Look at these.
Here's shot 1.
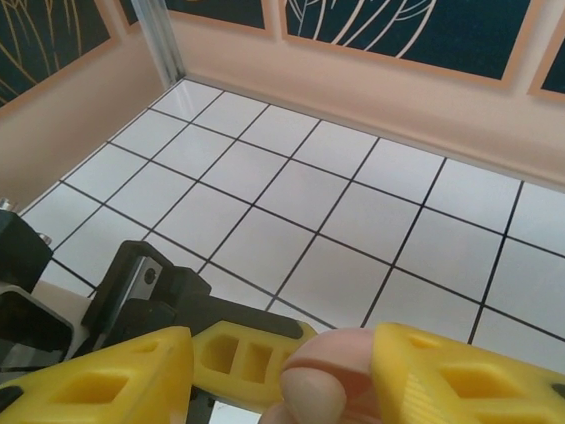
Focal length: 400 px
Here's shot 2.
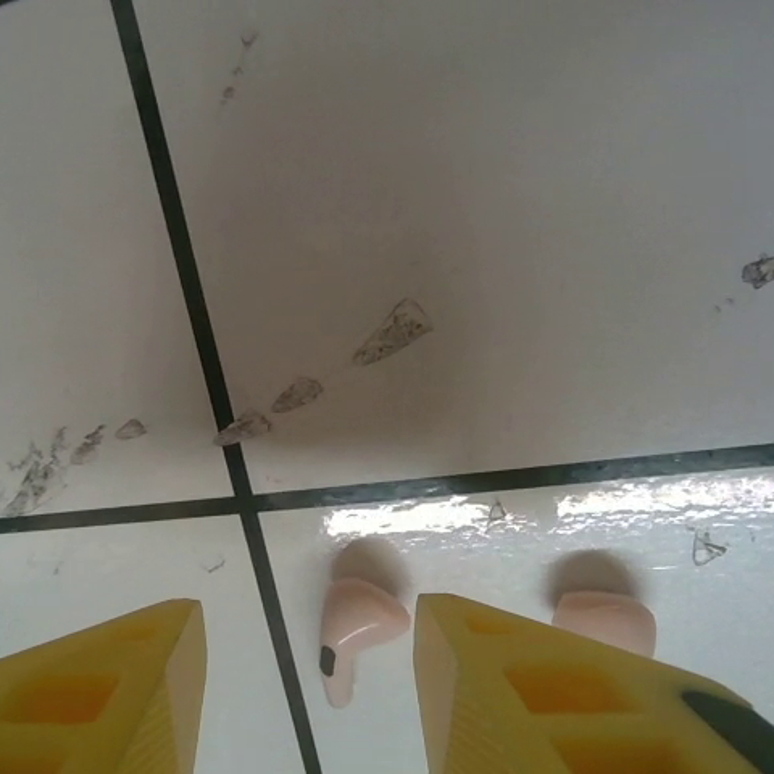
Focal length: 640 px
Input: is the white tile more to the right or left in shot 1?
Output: right
